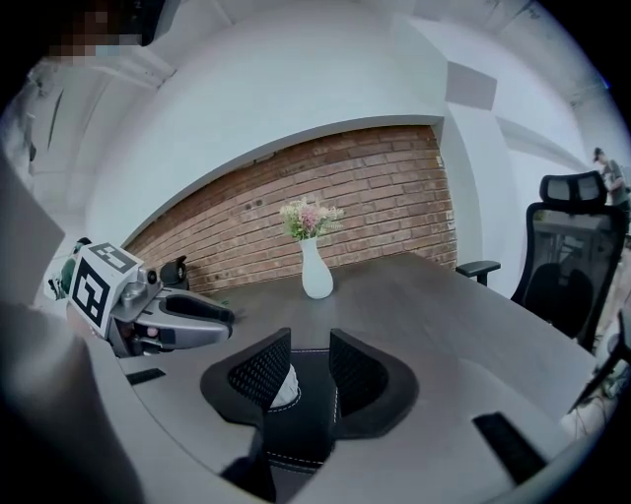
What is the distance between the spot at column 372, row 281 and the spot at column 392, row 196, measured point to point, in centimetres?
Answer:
Roughly 47.3 centimetres in a straight line.
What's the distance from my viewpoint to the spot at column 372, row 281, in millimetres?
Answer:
Looks like 520 millimetres.
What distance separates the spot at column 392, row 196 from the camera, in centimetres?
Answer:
68.7 centimetres or so.
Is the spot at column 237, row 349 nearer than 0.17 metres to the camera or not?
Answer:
no
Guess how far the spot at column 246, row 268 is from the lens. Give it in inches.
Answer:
Close to 33.4 inches.
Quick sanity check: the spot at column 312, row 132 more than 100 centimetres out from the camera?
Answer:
no
